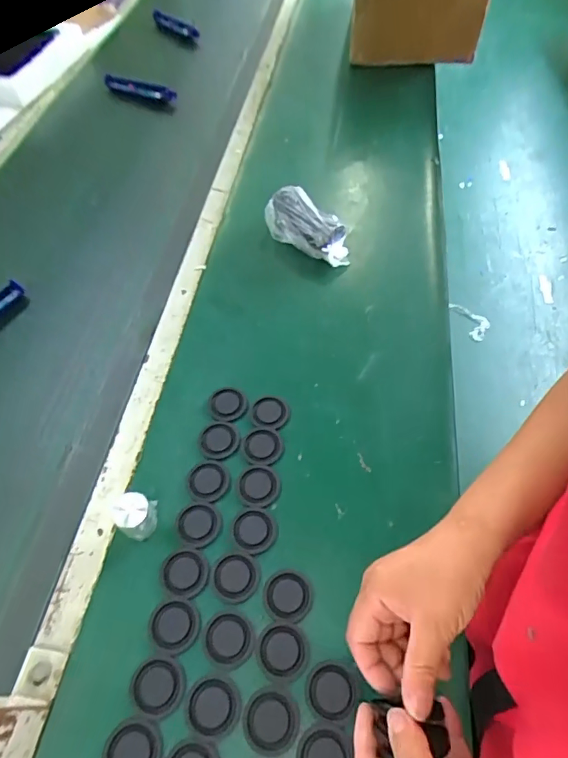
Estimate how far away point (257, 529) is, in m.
0.480
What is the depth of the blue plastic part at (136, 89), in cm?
104.8
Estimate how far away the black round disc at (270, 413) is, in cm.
55.8
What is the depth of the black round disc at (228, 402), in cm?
56.6
